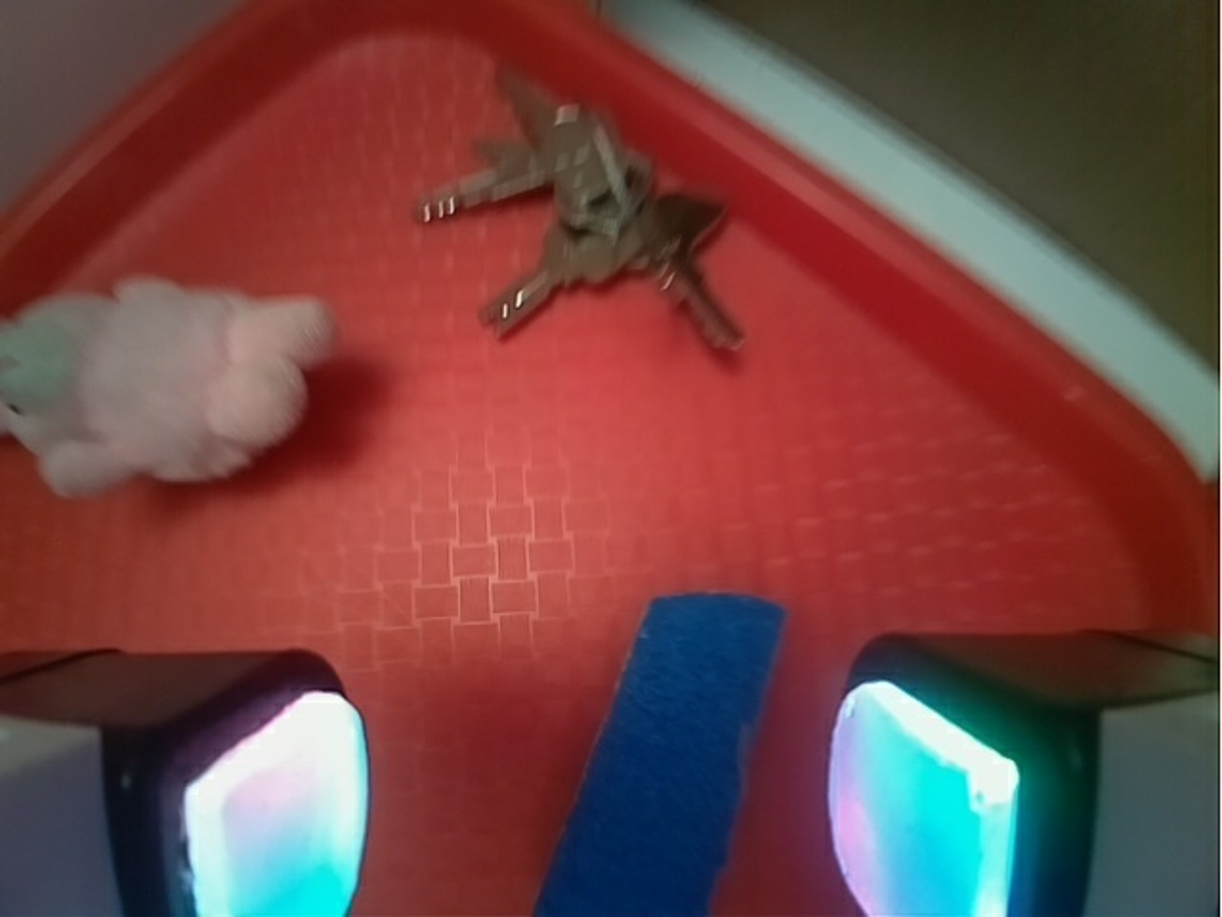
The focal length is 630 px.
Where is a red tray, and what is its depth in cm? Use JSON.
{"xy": [482, 505], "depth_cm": 14.4}
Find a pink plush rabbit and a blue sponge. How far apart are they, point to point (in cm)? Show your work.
Pink plush rabbit: at (163, 381), depth ~ 11.9 cm
Blue sponge: at (642, 849), depth ~ 11.1 cm
Difference across the image ~ 12.6 cm
Depth difference = 11.9 - 11.1 = 0.8 cm
Straight-line distance = sqrt(difference across the image**2 + depth difference**2) = sqrt(12.6**2 + 0.8**2) = 12.6 cm
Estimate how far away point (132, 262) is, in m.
0.161
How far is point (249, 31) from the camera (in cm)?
16.3
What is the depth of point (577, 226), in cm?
15.6
